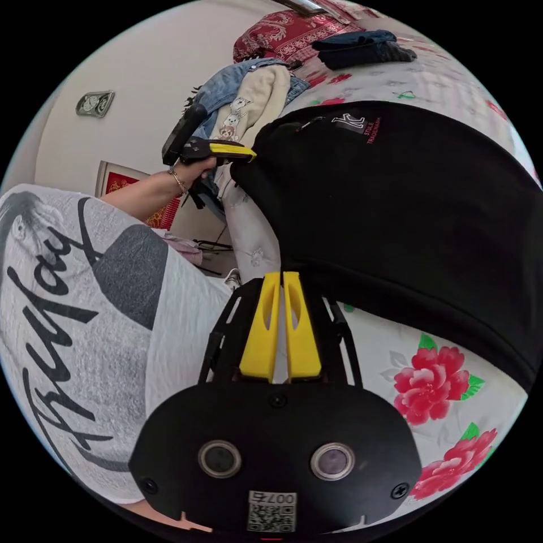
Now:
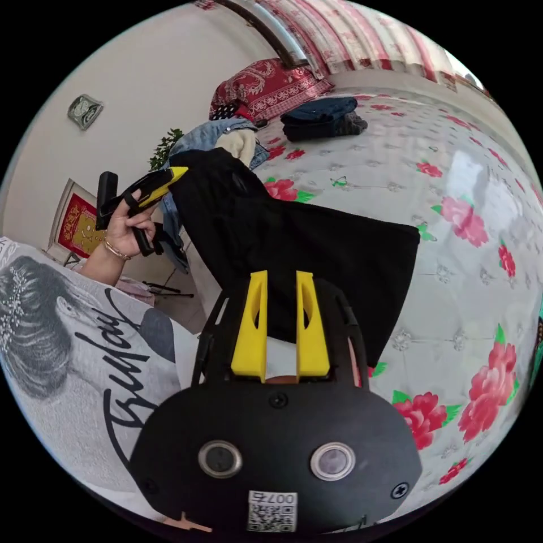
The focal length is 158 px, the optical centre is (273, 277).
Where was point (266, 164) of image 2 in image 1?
[307, 92]
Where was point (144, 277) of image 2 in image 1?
[195, 235]
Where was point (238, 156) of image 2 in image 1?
[271, 89]
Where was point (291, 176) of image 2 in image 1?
[339, 94]
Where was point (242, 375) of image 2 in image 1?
on the gripper
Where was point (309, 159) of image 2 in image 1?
[358, 79]
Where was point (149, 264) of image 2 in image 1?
[198, 224]
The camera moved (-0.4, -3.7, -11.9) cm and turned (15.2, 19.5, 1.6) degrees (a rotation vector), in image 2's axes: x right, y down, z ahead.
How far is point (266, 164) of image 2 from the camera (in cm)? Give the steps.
Match in image 1: (307, 92)
Lens distortion: too large to triangulate
Estimated depth ≈ 60.1 cm
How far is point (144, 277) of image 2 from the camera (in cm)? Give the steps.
Match in image 1: (195, 235)
Lens distortion: too large to triangulate
Estimated depth ≈ 181.8 cm
